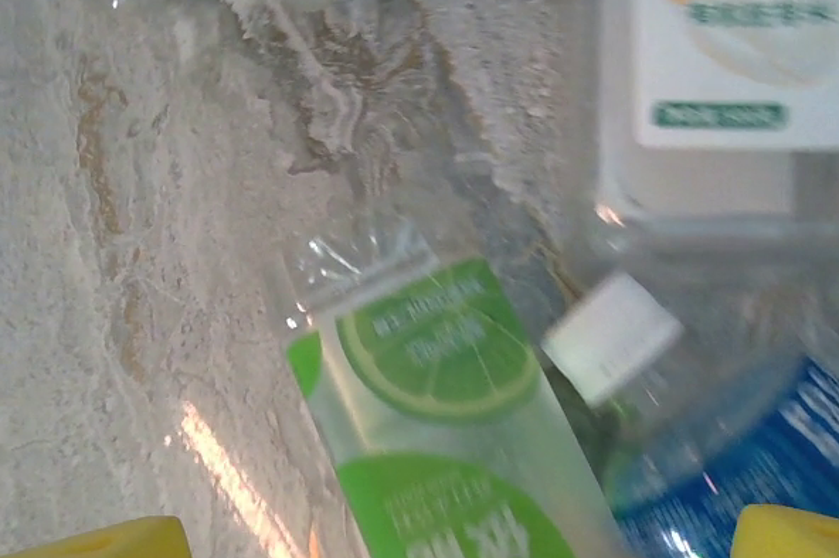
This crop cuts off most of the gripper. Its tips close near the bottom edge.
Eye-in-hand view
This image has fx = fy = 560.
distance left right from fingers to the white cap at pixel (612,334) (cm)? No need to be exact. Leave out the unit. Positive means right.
4
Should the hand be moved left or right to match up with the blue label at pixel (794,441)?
right
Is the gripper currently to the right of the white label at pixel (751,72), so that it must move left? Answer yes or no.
No.
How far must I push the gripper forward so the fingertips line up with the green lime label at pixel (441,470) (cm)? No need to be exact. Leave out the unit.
3
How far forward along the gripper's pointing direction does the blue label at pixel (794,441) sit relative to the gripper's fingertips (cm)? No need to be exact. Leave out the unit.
2
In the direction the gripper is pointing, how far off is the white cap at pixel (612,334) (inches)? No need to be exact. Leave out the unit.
2
